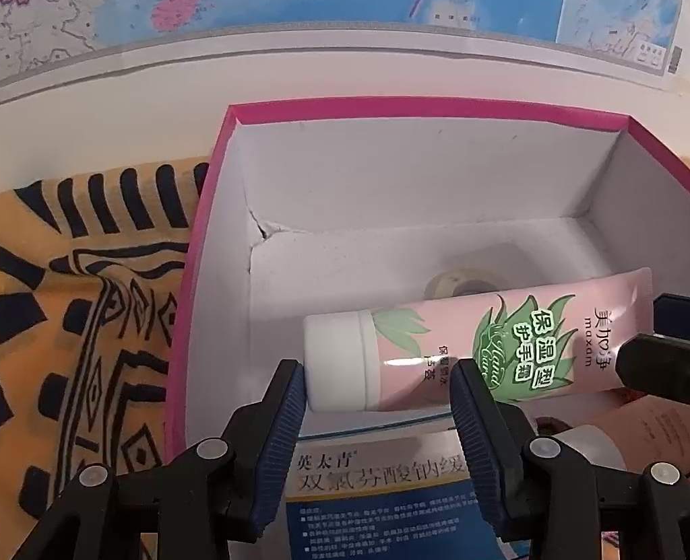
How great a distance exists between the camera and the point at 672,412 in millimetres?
144

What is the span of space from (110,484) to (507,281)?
10.09 inches

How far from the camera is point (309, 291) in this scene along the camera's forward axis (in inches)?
10.32

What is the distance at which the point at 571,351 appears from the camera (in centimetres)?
13.0

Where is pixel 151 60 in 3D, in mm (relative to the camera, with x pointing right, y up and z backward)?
(-137, 148, -235)

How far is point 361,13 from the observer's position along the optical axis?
23.1 cm

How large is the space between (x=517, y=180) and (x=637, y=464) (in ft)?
0.727

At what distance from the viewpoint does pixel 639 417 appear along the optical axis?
0.138 m

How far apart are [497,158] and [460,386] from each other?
21.3 cm

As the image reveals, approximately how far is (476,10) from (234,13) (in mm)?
164

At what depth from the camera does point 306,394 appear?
12.1 centimetres

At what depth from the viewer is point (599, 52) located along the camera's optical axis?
25.1 centimetres

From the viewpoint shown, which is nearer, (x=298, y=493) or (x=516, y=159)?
(x=298, y=493)

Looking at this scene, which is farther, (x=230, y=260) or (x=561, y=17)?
(x=561, y=17)

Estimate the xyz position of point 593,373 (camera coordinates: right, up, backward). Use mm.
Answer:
(92, -36, -132)

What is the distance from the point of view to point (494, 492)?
6.9cm

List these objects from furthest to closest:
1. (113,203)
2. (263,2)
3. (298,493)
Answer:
(113,203), (263,2), (298,493)

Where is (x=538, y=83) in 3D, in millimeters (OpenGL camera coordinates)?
(149, 154, -273)

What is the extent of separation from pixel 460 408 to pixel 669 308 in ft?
0.384

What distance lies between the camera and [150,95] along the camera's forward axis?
0.829 ft

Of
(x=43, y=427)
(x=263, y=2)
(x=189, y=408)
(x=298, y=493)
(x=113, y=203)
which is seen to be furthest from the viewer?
(x=113, y=203)

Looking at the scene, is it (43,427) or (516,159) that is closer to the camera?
(43,427)

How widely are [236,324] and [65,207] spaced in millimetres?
188
